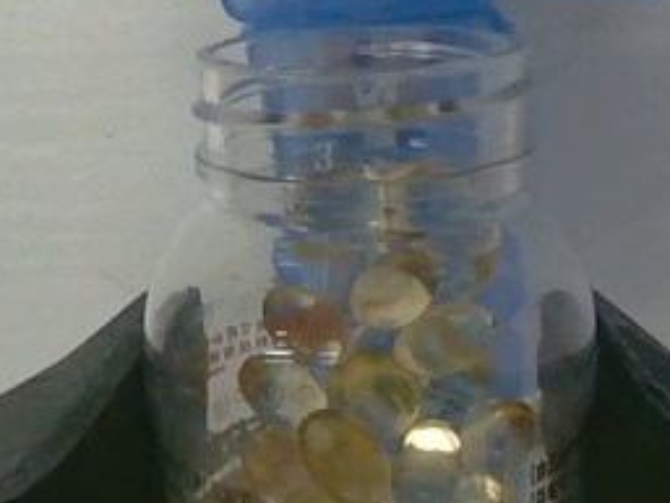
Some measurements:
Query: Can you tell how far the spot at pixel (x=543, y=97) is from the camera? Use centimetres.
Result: About 16.8 cm.
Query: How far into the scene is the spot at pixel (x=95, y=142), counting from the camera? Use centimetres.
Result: About 17.6 cm.
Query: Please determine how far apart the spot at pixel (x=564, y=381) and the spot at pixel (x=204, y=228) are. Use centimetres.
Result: About 4.2 cm.
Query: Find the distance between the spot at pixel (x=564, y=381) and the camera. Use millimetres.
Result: About 109 mm.
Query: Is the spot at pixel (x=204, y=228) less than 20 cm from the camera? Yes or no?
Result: Yes.
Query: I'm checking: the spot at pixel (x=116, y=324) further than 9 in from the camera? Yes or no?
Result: No.
